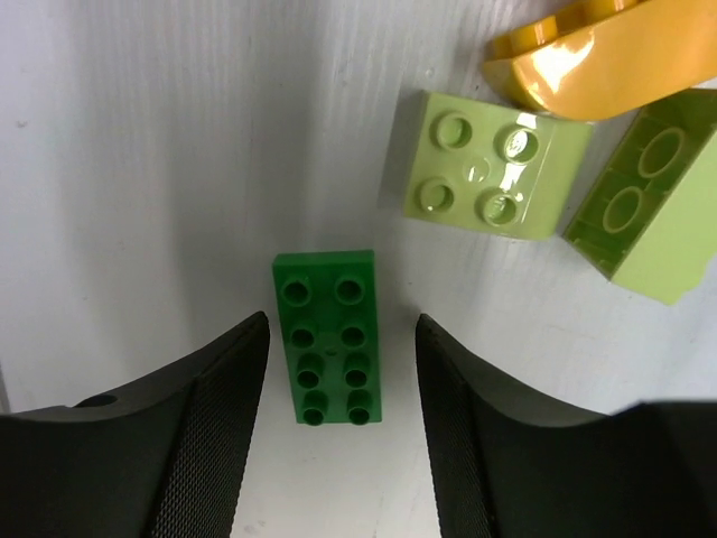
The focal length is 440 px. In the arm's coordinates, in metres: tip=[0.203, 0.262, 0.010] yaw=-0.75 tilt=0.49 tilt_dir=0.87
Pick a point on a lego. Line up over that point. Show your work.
Lego: at (325, 288)
Spot straight below the gripper: (340, 324)
Gap right in the picture ≈ -0.004 m
Gap up in the picture ≈ 0.019 m
Picture right, in the arm's axes = (cos(yaw), sin(yaw)) = (cos(-0.75), sin(-0.75)) = (0.732, -0.682)
Picture up, in the arm's axes = (-sin(yaw), cos(yaw)) = (0.682, 0.732)
Move = gap right · picture right + gap up · picture up = -0.004 · (0.732, -0.682) + 0.019 · (0.682, 0.732) = (0.010, 0.017) m
Target = tip + move = (0.203, 0.262) + (0.010, 0.017) = (0.213, 0.279) m
Length of the move = √(0.010² + 0.017²) = 0.01972 m
Already lined up (within 0.02 m)? 0.01972 < 0.02, so yes
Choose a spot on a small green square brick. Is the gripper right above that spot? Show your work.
Small green square brick: at (494, 170)
Spot straight below the gripper: (340, 324)
Gap right in the picture ≈ 0.041 m
Gap up in the picture ≈ 0.056 m
Picture right, in the arm's axes = (cos(yaw), sin(yaw)) = (cos(-0.75), sin(-0.75)) = (0.732, -0.682)
Picture up, in the arm's axes = (-sin(yaw), cos(yaw)) = (0.682, 0.732)
Move = gap right · picture right + gap up · picture up = 0.041 · (0.732, -0.682) + 0.056 · (0.682, 0.732) = (0.068, 0.013) m
Target = tip + move = (0.203, 0.262) + (0.068, 0.013) = (0.271, 0.275) m
Length of the move = √(0.068² + 0.013²) = 0.069 m
Lined up (within 0.02 m)? 0.069 ≥ 0.02, so no
